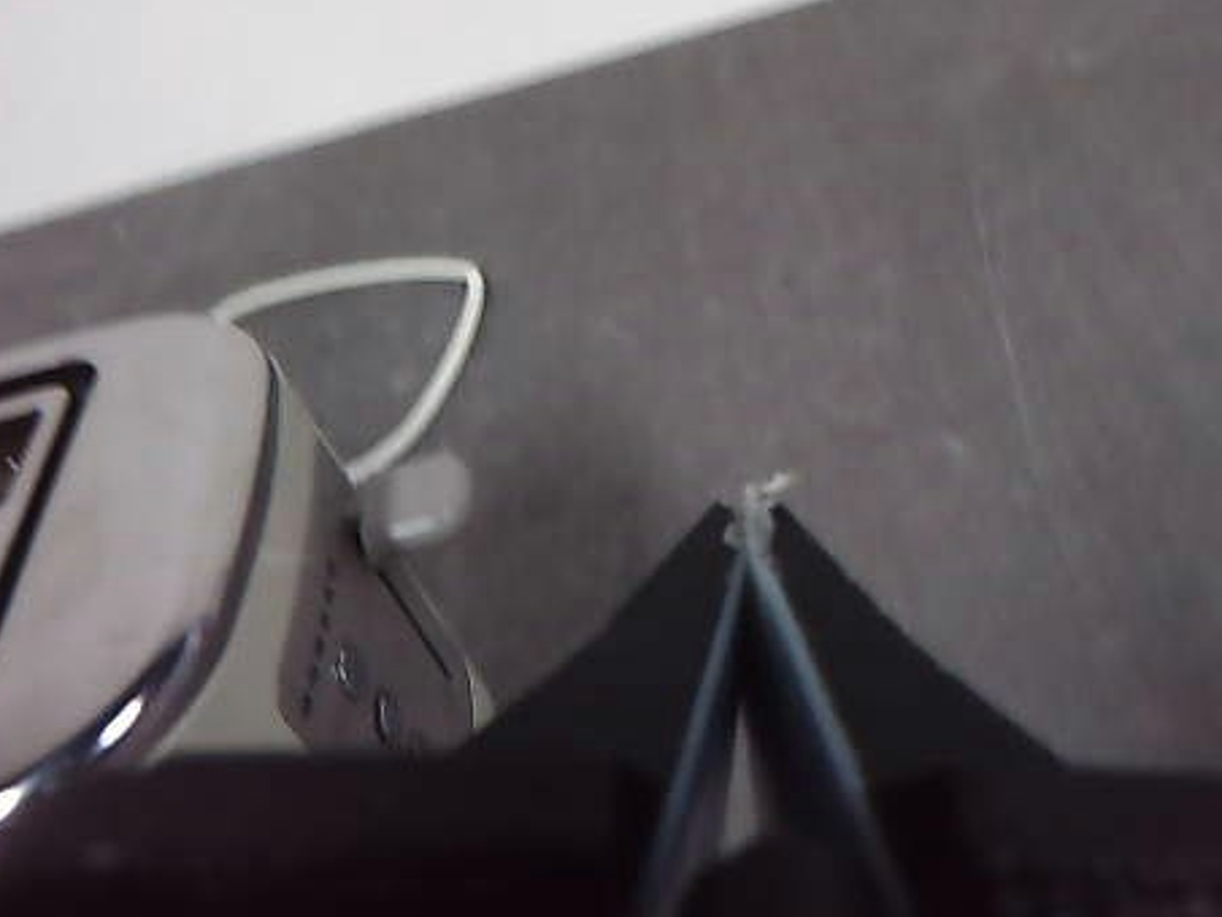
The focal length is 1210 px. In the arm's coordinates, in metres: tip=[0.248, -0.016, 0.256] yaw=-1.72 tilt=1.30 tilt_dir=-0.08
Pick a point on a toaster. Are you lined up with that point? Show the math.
Toaster: pixel (136, 563)
Going straight down, the gripper lands: below the image
Offset right in the image ≈ -0.148 m
Offset up in the image ≈ 0.075 m
Image right, in the arm's axes = (cos(yaw), sin(yaw)) = (cos(-1.72), sin(-1.72)) = (-0.149, -0.989)
Image up, in the arm's axes = (-sin(yaw), cos(yaw)) = (0.989, -0.149)
Move = offset right × image right + offset up × image up = -0.148 × (-0.149, -0.989) + 0.075 × (0.989, -0.149) = (0.096, 0.135) m
New position = tip + move = (0.248, -0.016) + (0.096, 0.135) = (0.344, 0.119) m
Distance to move = √(0.096² + 0.135²) = 0.166 m
Lined up (within 0.02 m)? 0.166 ≥ 0.02, so no
